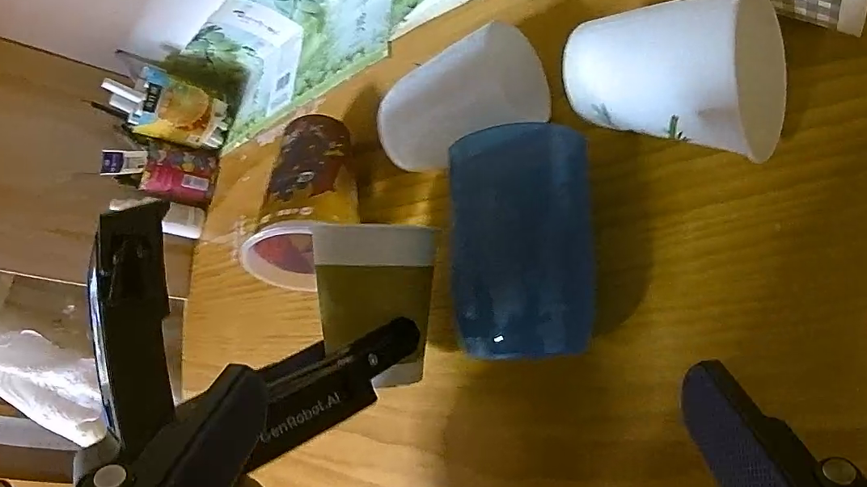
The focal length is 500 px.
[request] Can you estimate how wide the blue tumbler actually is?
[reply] Around 6 cm, I'd say.
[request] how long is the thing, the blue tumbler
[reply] That's around 10 cm.
